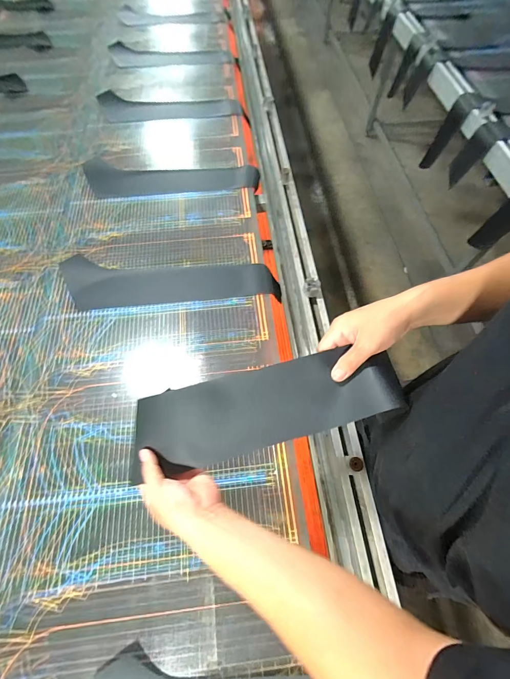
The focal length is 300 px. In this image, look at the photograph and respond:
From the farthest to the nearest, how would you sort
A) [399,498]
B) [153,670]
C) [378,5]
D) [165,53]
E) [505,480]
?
[378,5], [165,53], [153,670], [399,498], [505,480]

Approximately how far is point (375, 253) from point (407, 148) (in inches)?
37.39

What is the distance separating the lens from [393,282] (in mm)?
1637

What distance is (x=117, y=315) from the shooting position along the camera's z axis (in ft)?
2.328

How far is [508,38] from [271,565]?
2.072m

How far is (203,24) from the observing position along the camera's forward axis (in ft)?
4.435

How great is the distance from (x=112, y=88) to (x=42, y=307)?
98.3 cm

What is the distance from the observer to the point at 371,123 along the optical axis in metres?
2.115

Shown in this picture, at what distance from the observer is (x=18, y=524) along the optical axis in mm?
519

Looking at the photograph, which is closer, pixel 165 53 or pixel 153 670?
pixel 153 670

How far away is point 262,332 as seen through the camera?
694mm

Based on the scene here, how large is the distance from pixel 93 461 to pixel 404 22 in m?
2.037

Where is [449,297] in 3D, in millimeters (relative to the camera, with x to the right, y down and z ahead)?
(240, -51, 369)

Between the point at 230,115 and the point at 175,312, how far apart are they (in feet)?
2.722

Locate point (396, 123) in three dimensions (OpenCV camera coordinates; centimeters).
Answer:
(102.5, -156.7, 216.9)

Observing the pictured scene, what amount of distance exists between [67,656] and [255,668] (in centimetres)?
28.1

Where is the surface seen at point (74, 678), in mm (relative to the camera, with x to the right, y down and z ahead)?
(-263, 495, 437)

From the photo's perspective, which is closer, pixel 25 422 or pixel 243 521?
pixel 243 521

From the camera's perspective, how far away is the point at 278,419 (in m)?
0.395

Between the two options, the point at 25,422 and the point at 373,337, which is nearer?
the point at 373,337

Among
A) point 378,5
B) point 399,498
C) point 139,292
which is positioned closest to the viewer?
point 399,498

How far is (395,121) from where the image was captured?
7.105 ft

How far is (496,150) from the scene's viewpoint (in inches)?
37.10
